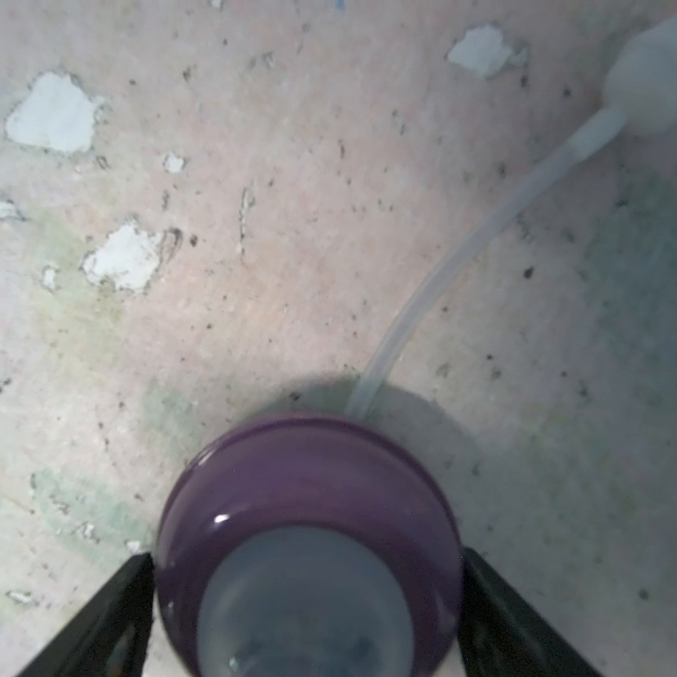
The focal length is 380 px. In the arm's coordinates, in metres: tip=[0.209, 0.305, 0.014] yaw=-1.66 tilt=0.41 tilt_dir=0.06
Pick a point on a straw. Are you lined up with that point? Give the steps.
Straw: at (465, 246)
Spot straight below the gripper: (294, 564)
Gap right in the image: about 0.040 m
Gap up in the image: about 0.074 m
Image right, in the arm's axes = (cos(yaw), sin(yaw)) = (cos(-1.66), sin(-1.66)) = (-0.089, -0.996)
Image up, in the arm's axes = (-sin(yaw), cos(yaw)) = (0.996, -0.089)
Move = gap right * image right + gap up * image up = 0.040 * (-0.089, -0.996) + 0.074 * (0.996, -0.089) = (0.070, -0.046) m
Target = tip + move = (0.209, 0.305) + (0.070, -0.046) = (0.279, 0.259) m
Length of the move = sqrt(0.070^2 + (-0.046)^2) = 0.084 m
Lined up (within 0.02 m)? 0.084 >= 0.02, so no
